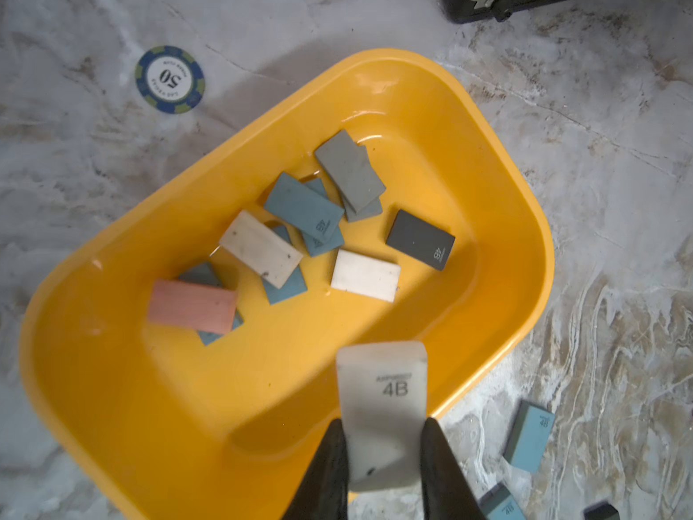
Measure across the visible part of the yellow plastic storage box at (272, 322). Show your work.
Physical size ~ 24.1 cm
Endpoints: (77, 462), (508, 154)
Size in the image = sqrt((508 - 77)**2 + (462 - 154)**2) = 530 px
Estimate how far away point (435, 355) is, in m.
0.192
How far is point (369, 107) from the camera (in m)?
0.194
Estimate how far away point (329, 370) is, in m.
0.207
